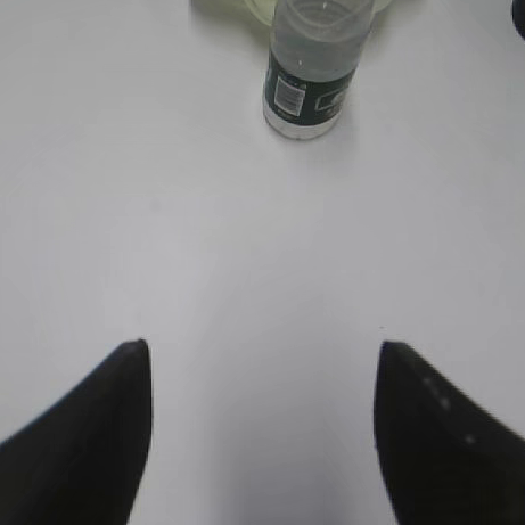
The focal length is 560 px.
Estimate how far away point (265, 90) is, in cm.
39.6
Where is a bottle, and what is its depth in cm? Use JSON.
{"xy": [322, 18], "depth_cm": 31.2}
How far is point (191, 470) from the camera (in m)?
0.337
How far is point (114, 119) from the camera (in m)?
0.419
